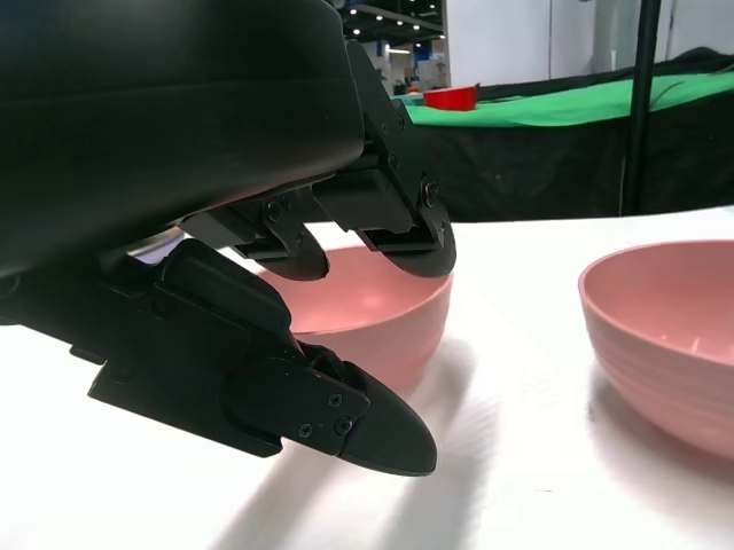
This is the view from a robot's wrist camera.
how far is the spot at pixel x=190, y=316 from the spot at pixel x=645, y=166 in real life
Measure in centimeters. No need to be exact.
roughly 78 centimeters
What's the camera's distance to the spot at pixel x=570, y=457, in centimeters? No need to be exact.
18 centimeters or so.
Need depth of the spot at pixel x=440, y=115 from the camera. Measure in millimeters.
Roughly 809 millimeters.
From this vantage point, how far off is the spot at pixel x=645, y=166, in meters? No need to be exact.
The spot at pixel x=645, y=166 sits about 0.69 meters away.
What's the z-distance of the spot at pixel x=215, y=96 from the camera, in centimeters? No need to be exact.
It's 7 centimeters away.
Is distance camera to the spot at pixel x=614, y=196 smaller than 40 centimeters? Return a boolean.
False
